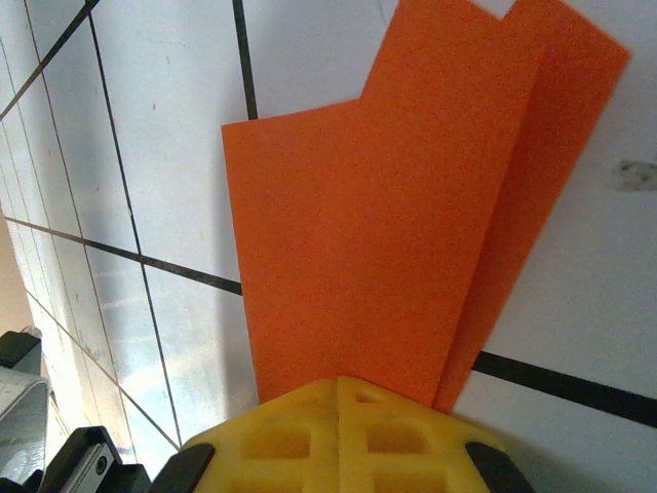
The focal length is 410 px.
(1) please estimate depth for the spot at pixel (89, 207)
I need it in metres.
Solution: Approximately 0.219 m.
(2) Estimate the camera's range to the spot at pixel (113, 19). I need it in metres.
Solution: Approximately 0.140 m.
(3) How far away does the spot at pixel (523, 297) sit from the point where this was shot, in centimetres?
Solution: Approximately 5.9 cm.
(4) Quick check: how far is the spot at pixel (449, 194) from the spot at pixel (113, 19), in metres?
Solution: Approximately 0.142 m.
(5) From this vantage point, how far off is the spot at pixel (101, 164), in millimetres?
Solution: Approximately 188 mm.
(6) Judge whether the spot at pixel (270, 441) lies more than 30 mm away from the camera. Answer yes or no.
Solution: Yes.
